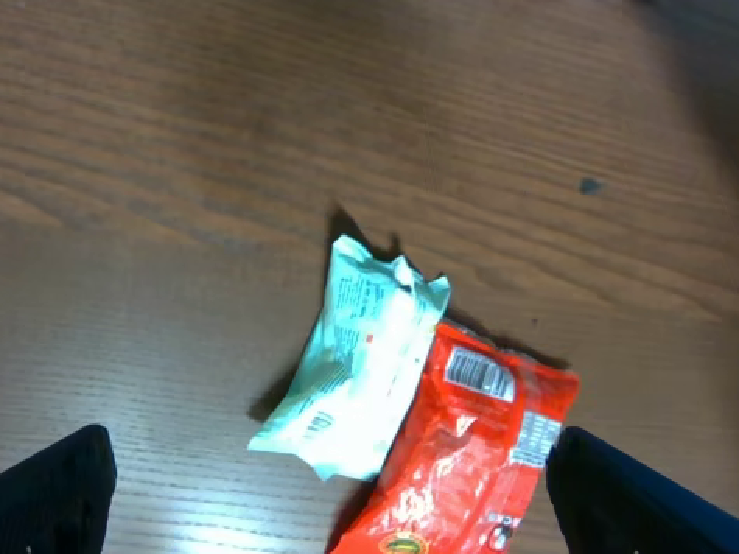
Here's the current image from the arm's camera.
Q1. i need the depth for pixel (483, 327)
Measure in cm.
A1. From where the picture was taken, pixel (483, 327) is about 33.1 cm away.

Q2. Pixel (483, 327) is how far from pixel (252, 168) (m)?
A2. The distance of pixel (252, 168) from pixel (483, 327) is about 0.174 m.

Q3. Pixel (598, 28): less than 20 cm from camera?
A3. No.

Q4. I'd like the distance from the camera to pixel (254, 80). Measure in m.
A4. Pixel (254, 80) is at a depth of 0.280 m.

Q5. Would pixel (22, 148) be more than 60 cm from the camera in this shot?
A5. No.

